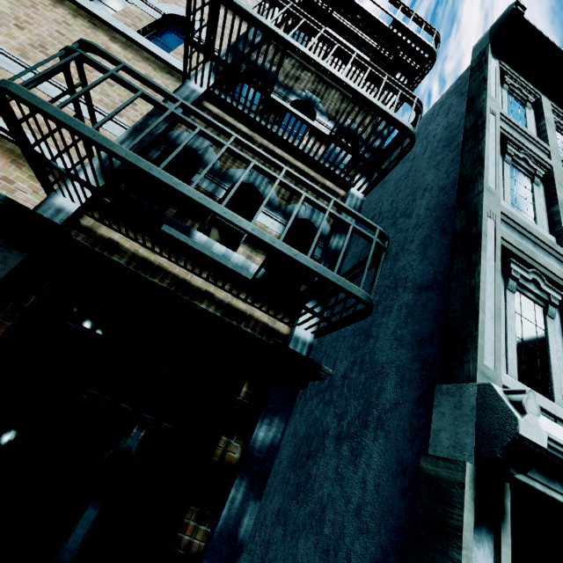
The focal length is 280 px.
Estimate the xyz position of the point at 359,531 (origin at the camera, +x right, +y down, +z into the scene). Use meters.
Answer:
(0.90, 2.90, 3.27)

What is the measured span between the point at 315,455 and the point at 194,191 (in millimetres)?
4733

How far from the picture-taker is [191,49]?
3875mm

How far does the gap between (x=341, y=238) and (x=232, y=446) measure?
9.82 ft

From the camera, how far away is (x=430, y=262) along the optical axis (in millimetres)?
4719

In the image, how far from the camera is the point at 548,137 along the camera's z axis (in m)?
6.18

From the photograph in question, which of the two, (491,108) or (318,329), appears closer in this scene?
(318,329)

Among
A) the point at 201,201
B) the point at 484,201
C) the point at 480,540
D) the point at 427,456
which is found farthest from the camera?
the point at 484,201

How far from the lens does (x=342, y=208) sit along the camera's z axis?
2668mm

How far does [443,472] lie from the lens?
2576mm

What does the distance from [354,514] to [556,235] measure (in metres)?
5.47

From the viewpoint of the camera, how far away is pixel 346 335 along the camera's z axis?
6113 mm

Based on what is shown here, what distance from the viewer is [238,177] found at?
4.08 m

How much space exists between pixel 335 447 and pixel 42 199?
511cm

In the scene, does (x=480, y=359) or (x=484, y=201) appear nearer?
(x=480, y=359)

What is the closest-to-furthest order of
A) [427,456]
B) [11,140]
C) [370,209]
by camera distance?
[427,456], [11,140], [370,209]

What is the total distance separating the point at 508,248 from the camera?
4023mm

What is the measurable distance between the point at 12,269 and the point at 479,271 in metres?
5.06

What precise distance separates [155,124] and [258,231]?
1.18 meters

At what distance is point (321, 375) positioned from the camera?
3.08 m

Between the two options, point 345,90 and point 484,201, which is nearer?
point 484,201

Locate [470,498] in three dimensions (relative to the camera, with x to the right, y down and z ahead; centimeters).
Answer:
(157, 180, 234)

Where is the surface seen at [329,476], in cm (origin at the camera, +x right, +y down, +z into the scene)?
(72, 293, 423)
